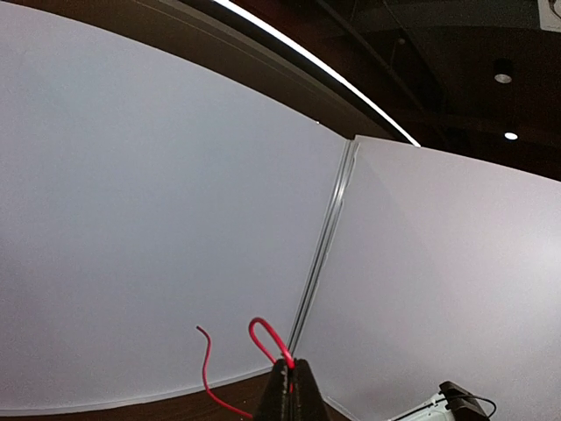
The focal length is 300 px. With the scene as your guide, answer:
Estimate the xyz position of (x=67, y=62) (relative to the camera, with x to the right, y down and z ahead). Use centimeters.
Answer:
(-43.7, -31.1, 41.6)

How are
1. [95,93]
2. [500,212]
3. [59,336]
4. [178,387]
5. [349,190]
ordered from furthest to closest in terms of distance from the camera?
[349,190]
[178,387]
[500,212]
[59,336]
[95,93]

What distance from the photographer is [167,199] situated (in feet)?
2.184

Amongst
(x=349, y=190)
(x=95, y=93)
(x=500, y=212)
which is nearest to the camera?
(x=95, y=93)

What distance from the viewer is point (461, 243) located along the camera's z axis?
30.03 inches

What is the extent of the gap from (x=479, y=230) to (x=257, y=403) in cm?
88.8

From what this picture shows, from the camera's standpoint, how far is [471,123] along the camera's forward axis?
3.159 metres

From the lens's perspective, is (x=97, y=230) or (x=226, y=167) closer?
(x=97, y=230)

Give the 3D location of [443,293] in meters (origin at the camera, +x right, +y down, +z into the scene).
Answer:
(0.467, 0.221, 0.781)

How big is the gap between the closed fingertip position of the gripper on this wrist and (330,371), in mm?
1073

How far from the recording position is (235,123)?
74.0 centimetres

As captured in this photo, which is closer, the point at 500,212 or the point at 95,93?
the point at 95,93

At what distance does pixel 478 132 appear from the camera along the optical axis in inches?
140.13

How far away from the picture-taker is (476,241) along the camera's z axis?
28.83 inches

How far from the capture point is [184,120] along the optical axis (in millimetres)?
640

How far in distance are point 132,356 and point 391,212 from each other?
0.906 metres

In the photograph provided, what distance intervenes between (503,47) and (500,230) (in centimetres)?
229.0

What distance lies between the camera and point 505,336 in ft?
2.056

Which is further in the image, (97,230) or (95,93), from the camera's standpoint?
(97,230)

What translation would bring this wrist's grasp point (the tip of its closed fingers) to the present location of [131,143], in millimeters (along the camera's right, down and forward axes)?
(-343, -219, 475)

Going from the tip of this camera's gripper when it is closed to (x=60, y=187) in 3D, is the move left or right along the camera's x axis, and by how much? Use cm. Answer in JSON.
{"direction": "left", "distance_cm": 46.8}

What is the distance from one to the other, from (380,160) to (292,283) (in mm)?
542

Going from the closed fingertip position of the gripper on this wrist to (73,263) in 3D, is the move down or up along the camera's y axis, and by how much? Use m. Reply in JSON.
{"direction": "down", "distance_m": 0.045}

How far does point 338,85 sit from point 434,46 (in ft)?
4.846

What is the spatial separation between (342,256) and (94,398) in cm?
94.2

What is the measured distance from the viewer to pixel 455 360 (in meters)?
0.716

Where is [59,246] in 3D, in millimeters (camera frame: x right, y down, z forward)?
(-492, 59, 502)
